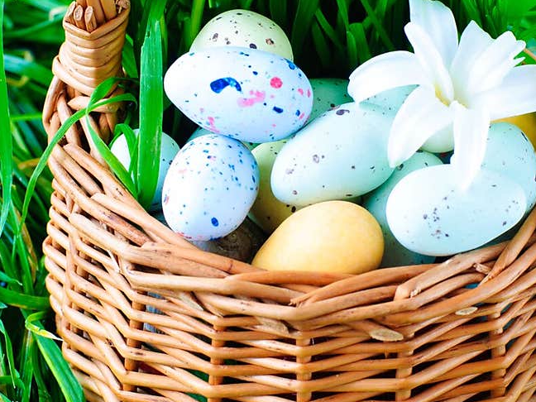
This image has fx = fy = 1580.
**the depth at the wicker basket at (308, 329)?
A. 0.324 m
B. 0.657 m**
A

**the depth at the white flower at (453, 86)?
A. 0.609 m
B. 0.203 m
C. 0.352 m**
C

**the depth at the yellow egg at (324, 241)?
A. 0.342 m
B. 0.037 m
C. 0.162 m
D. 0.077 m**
A

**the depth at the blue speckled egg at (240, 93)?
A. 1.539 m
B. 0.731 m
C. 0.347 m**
C

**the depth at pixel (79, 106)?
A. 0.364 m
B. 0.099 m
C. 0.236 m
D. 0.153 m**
A

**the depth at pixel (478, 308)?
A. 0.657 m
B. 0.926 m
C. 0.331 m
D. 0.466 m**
C

